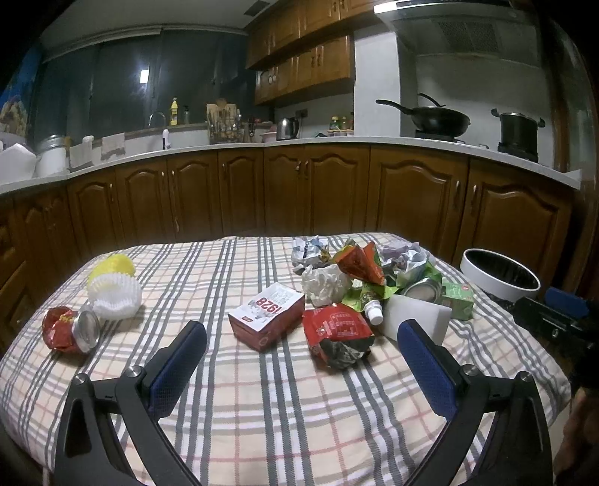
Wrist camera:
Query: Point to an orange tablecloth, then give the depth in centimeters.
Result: I can't tell, because I don't see any orange tablecloth.
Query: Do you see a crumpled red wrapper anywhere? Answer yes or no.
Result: yes
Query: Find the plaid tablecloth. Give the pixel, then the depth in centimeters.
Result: (262, 404), 18.6 centimeters
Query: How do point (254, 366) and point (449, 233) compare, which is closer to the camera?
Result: point (254, 366)
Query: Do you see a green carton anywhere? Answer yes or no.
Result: yes
